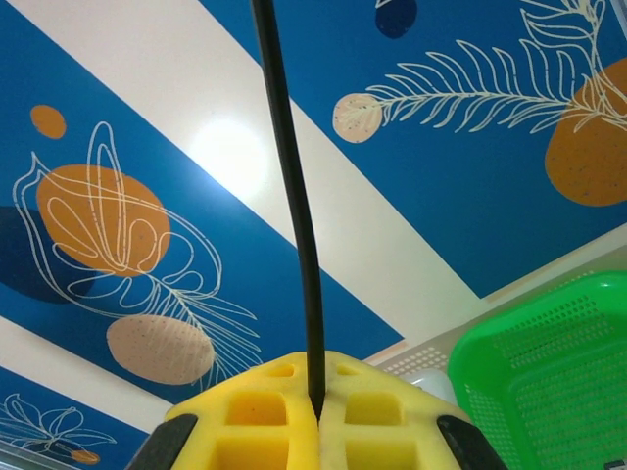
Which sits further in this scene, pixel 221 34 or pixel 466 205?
pixel 466 205

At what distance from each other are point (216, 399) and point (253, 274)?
44.0 centimetres

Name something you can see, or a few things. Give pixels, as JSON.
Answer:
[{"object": "smooth black cable", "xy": [289, 176]}]

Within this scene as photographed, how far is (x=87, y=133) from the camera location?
0.398 metres

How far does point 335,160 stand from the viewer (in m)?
0.408

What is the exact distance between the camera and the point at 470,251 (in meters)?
0.474

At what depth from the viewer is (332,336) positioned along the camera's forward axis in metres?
0.572

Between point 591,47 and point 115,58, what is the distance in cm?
43.1

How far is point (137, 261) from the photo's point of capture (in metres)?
0.498

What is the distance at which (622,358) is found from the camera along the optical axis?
0.463 metres

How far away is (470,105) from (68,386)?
2.486 ft

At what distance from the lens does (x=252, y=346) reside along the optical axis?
58.9 centimetres

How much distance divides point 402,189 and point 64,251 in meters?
0.429

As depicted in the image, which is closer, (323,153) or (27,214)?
(323,153)

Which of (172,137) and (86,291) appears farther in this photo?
(86,291)

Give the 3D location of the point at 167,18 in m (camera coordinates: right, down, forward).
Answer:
(-0.127, -0.191, 0.335)

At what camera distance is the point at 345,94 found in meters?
0.368

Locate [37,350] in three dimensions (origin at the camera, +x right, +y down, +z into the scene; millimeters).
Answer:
(-438, 184, 609)
